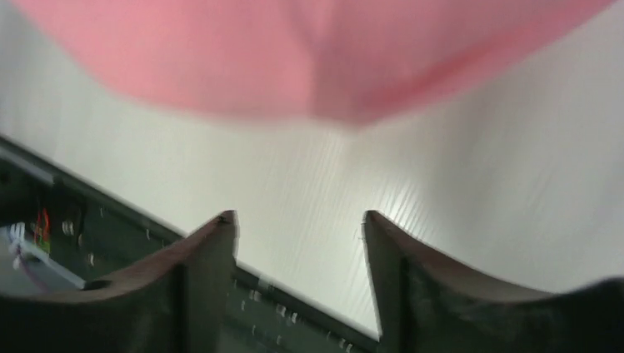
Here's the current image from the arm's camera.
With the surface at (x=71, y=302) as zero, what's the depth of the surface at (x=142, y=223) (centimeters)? Around 41.4 cm.
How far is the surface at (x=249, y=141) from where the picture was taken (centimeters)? Around 39.4 cm.
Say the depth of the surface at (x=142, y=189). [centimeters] Around 45.1 cm.
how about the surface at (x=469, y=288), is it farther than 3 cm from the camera Yes.
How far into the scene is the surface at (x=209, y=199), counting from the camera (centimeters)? Around 42.1 cm.
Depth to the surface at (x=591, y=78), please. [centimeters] Around 29.1 cm.
